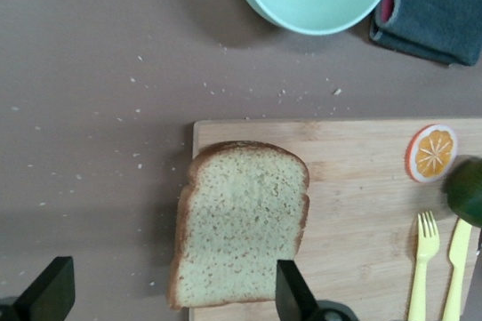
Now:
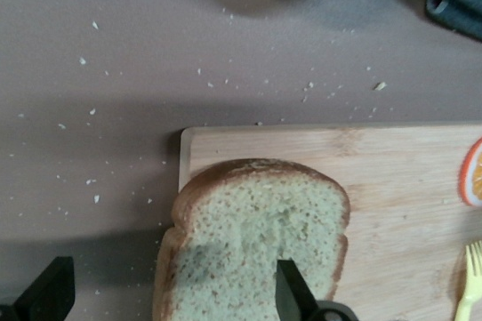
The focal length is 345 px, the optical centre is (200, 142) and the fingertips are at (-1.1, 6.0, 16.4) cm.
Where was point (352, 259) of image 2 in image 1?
[319, 217]
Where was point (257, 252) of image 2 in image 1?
[242, 201]
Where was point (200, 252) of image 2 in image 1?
[204, 198]
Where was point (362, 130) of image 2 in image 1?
[320, 122]
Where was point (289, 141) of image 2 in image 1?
[266, 130]
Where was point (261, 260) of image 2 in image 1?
[245, 207]
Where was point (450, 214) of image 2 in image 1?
[401, 188]
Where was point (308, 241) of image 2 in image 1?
[278, 196]
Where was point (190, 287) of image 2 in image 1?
[198, 221]
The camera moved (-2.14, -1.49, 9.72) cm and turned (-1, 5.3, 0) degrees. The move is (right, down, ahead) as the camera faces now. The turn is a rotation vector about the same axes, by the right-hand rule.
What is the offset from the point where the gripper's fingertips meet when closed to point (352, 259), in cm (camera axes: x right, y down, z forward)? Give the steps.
In image 1: (319, 217)
Lens distortion: small
Without the rotation = (319, 217) rotated by (1, -5.3, 0) degrees = (284, 209)
Parallax in x = 284 - 352 = -68 px
Pixels from centre = 284 - 200 = 84 px
Depth = (focal length * move right - pixels from centre * move ahead) / parallax = (345 * (-2.14) - 84 * 9.72) / (-68) = (-738.3 - 816.48) / (-68) = -1554.78 / (-68) = 22.9 cm
Right of the camera = (x - centre x) * depth / focal length = (352 - 200) * 22.9 / 345 = 10.1 cm
Down from the camera = (y - centre y) * depth / focal length = (259 - 142) * 22.9 / 345 = 7.8 cm
Offset = (right, down, depth) - fingertips = (10.1, 7.8, 22.9) - (-1.1, 6.0, 16.4) = (11.2, 1.8, 6.5) cm
Between the fingers? no
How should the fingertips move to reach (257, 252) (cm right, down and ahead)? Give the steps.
In image 1: (242, 201)
Lens distortion: small
Without the rotation = (242, 201) rotated by (1, -5.3, 0) degrees = (210, 194)
Parallax in y = 194 - 252 = -58 px
Pixels from centre = 194 - 142 = 52 px
Depth = (focal length * move down - pixels from centre * move ahead) / parallax = (345 * (-1.49) - 52 * 9.72) / (-58) = (-514.05 - 505.44) / (-58) = -1019.49 / (-58) = 17.6 cm
Right of the camera = (x - centre x) * depth / focal length = (257 - 200) * 17.6 / 345 = 2.9 cm
Down from the camera = (y - centre y) * depth / focal length = (252 - 142) * 17.6 / 345 = 5.6 cm
Offset = (right, down, depth) - fingertips = (2.9, 5.6, 17.6) - (-1.1, 6.0, 16.4) = (4.0, -0.4, 1.2) cm
Between the fingers? maybe
